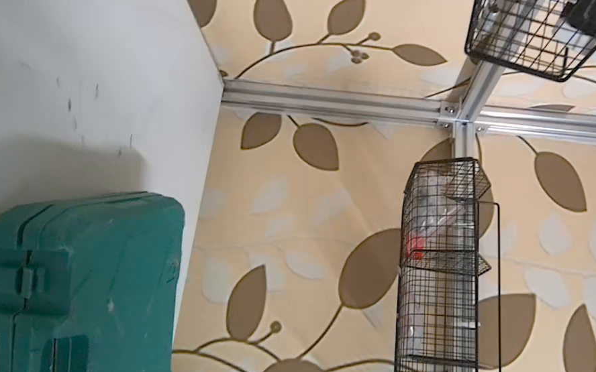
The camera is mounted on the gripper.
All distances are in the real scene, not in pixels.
| est. distance the point at (233, 293) to the point at (317, 188) | 0.206 metres |
| range the point at (563, 55) to the point at (55, 249) | 0.373 metres |
| closest to lens, the point at (550, 64) or the point at (233, 293) | the point at (550, 64) |
